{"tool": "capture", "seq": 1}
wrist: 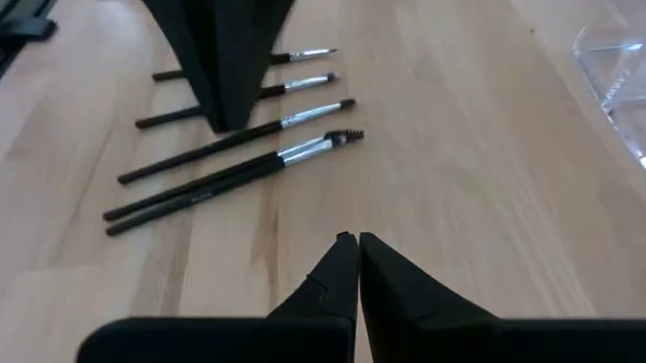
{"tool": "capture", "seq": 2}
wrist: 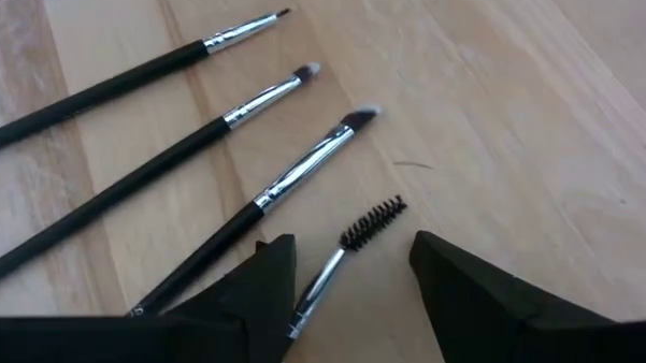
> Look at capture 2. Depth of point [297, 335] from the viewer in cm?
8.8 cm.
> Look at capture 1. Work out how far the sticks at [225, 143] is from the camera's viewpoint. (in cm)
21.6 cm.
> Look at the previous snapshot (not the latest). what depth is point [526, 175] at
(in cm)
18.7 cm.
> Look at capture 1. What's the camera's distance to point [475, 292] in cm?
15.4 cm.
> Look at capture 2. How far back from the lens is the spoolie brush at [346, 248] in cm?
9.6 cm.
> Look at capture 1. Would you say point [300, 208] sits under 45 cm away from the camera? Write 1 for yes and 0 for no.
1
